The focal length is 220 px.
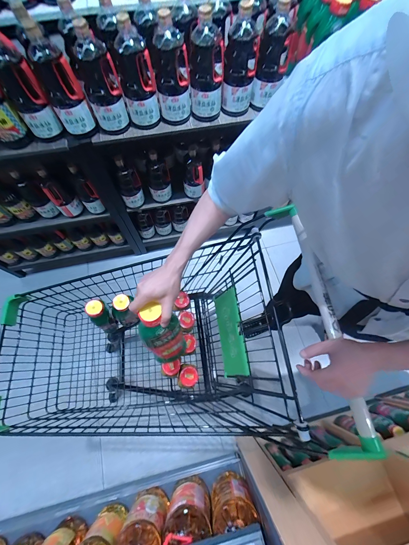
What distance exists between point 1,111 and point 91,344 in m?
0.79

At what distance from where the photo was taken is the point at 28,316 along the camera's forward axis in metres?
0.71

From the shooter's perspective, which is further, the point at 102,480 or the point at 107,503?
the point at 102,480

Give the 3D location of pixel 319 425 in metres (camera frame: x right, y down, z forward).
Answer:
(0.546, 0.726, 1.064)

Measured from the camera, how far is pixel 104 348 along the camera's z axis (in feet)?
2.90

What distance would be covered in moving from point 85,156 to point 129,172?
0.18 meters

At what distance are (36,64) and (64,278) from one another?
1223mm

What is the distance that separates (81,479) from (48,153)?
1470 mm

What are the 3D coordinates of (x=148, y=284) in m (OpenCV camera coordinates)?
(-0.110, 0.023, 0.444)

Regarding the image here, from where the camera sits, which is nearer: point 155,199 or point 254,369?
point 254,369

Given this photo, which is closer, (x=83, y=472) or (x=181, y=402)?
(x=181, y=402)

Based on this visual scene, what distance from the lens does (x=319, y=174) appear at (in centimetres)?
24.5

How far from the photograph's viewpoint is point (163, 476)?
100.3 cm

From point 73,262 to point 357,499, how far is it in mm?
1710

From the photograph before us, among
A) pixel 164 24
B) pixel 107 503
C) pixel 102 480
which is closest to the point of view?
pixel 164 24

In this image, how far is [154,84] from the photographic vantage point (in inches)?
27.29

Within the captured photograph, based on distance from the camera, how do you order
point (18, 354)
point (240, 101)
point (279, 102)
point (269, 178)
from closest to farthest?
point (279, 102)
point (269, 178)
point (18, 354)
point (240, 101)

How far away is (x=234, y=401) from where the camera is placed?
70.2 centimetres

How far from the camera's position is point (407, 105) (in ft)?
0.56

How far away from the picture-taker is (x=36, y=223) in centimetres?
104.8

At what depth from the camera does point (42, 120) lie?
682mm

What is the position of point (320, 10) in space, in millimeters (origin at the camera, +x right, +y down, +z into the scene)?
(362, -821, 701)

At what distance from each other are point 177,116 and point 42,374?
957mm
